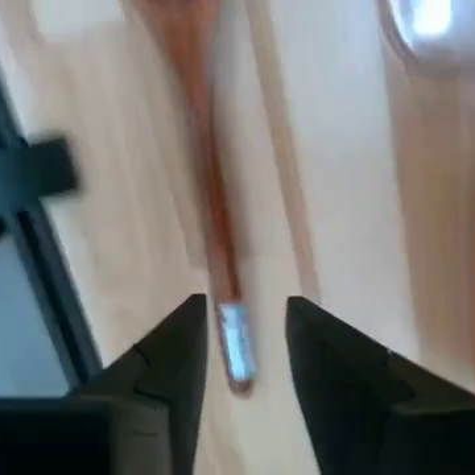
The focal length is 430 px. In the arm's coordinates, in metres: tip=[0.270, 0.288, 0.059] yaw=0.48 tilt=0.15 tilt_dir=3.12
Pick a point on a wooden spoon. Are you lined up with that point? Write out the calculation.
Wooden spoon: pixel (211, 198)
Where the gripper would land: (255, 235)
Error right in the picture ≈ -0.019 m
Error up in the picture ≈ 0.016 m
Picture right, in the arm's axes = (cos(yaw), sin(yaw)) = (cos(0.48), sin(0.48)) = (0.887, 0.462)
Picture up, in the arm's axes = (-sin(yaw), cos(yaw)) = (-0.462, 0.887)
Move = error right · picture right + error up · picture up = -0.019 · (0.887, 0.462) + 0.016 · (-0.462, 0.887) = (-0.024, 0.005) m
Goal = tip + move = (0.270, 0.288) + (-0.024, 0.005) = (0.246, 0.293) m
Distance to move = √((-0.024)² + 0.005²) = 0.025 m
Lined up (within 0.02 m)? 0.025 ≥ 0.02, so no
